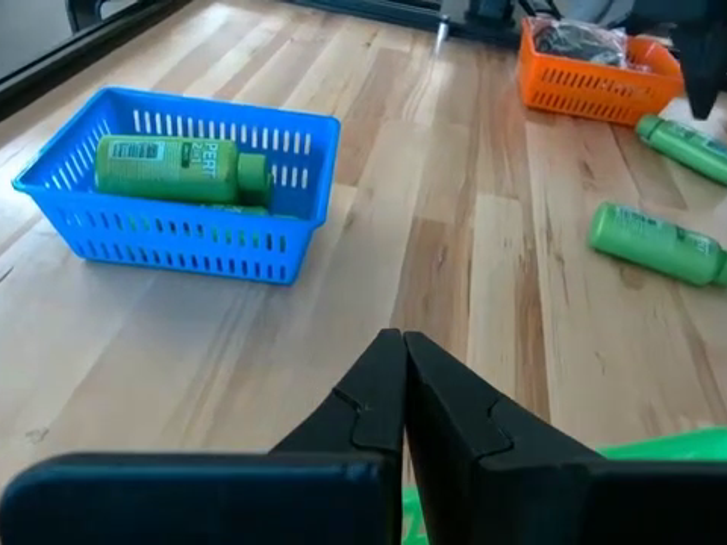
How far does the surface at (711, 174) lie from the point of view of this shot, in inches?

17.5

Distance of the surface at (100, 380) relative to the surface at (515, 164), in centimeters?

35.5

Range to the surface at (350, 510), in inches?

1.4

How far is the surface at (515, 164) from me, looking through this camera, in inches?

16.8

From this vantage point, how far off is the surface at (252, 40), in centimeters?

55.4

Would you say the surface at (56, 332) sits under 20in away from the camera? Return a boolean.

true

